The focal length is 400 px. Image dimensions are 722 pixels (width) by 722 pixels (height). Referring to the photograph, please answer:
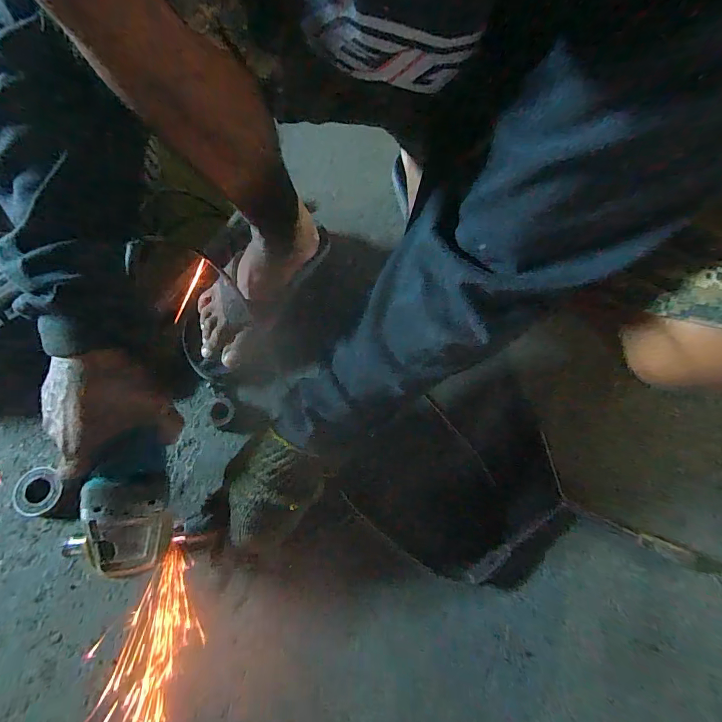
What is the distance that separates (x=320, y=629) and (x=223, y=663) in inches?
3.73

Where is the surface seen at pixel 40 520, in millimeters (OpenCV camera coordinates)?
(-341, 169, 413)

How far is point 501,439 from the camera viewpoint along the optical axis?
46.7cm

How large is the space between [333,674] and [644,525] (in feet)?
1.139

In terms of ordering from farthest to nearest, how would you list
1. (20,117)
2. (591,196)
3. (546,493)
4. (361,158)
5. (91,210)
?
(361,158)
(546,493)
(91,210)
(20,117)
(591,196)

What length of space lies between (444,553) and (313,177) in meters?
0.528

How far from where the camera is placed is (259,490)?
333 millimetres

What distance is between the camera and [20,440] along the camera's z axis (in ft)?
1.461

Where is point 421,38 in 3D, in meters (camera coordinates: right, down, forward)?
(0.024, -0.131, 0.167)

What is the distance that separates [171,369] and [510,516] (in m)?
0.404

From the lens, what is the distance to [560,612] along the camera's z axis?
0.396m

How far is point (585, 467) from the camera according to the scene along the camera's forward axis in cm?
46.4

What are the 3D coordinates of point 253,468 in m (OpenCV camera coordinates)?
(-0.092, 0.091, 0.338)

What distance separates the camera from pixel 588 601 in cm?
40.1

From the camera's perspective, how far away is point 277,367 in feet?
1.589

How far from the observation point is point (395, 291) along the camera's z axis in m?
0.295

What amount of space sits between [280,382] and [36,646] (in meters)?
0.345

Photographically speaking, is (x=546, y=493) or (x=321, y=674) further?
(x=546, y=493)

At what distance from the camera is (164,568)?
386 mm

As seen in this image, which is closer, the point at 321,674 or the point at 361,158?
the point at 321,674

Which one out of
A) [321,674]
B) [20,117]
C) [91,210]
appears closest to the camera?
[20,117]

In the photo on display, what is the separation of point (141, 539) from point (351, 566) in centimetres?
20.2

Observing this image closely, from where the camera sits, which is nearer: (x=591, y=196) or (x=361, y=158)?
(x=591, y=196)
